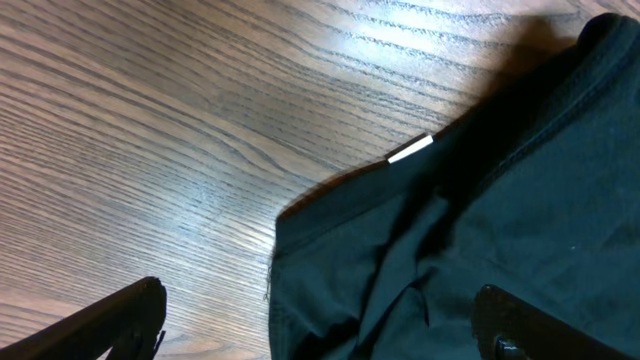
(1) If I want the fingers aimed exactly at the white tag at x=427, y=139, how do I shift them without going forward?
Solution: right 0.058 m; up 0.015 m
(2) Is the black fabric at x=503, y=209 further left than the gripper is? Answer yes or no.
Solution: no
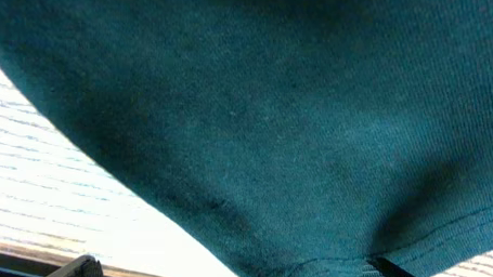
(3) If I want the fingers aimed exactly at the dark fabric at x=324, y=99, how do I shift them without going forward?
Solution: right 0.021 m; up 0.048 m
